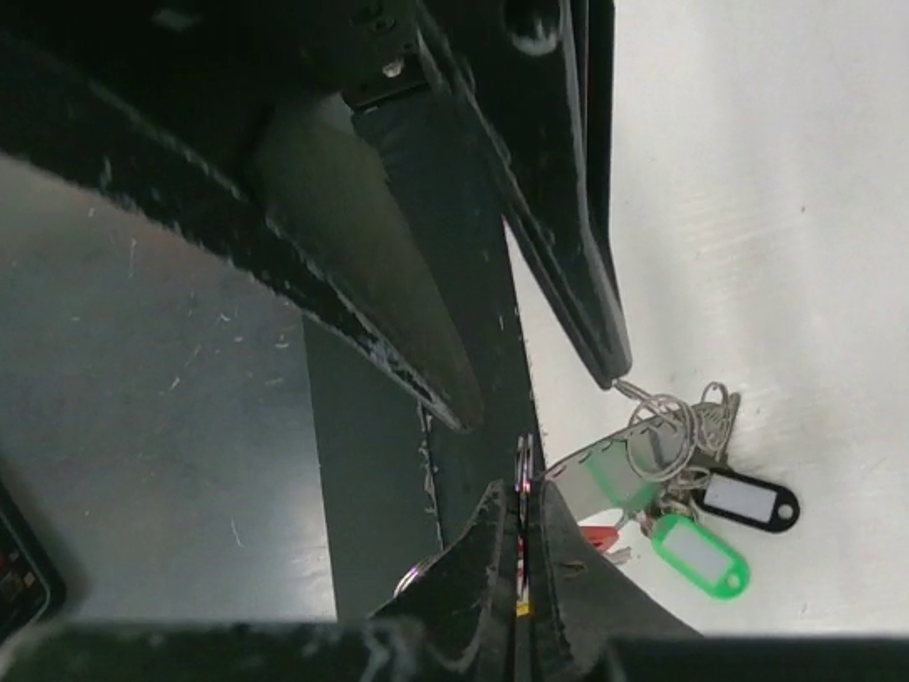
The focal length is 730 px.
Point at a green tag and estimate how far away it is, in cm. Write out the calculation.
Pixel: (690, 548)
Opposite edges: (657, 523), (742, 589)
Size in the image = sqrt((742 - 657)^2 + (589 - 523)^2) = 108 px
Real size ≈ 4.7 cm
Depth = focal length * real size / size in the image = 730 * 4.7 / 108 = 31.8 cm
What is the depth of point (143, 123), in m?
0.094
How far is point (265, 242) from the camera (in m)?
0.116
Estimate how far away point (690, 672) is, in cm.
3.2
